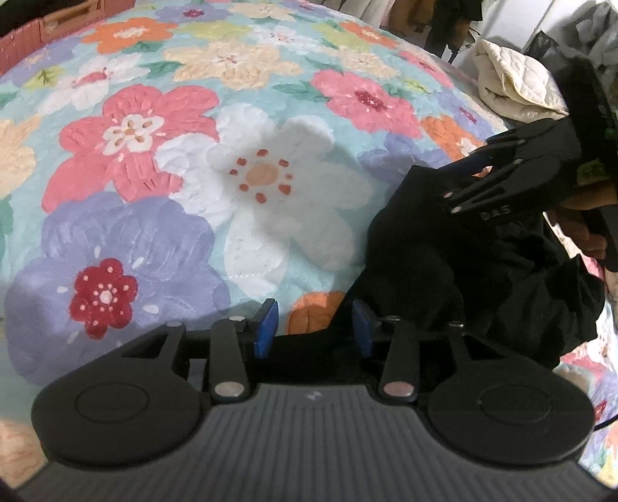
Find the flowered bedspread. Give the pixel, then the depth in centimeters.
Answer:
(247,181), 20.4 centimeters

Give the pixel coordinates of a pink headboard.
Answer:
(23, 42)

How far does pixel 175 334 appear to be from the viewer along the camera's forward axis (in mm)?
83

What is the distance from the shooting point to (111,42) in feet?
0.895

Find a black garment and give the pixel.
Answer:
(443, 263)

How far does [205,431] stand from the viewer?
46 mm

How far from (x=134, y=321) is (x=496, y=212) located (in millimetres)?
225

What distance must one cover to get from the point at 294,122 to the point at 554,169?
0.222 m

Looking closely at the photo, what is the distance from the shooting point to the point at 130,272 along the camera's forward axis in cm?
14.4

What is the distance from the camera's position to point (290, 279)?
0.177m

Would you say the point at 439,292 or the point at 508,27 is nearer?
the point at 439,292

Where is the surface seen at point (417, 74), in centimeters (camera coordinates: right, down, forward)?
(21.0, -32.8, 48.3)

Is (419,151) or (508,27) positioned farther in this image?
(508,27)

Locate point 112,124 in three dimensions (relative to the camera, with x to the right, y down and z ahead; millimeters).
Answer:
(-174, -99, 193)

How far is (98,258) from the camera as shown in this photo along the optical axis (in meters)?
0.141

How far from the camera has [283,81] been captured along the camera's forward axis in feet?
0.989

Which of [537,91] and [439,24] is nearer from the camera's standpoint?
[537,91]

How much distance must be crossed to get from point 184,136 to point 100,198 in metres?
0.086

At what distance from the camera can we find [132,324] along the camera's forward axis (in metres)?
0.130

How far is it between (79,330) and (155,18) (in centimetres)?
53.6
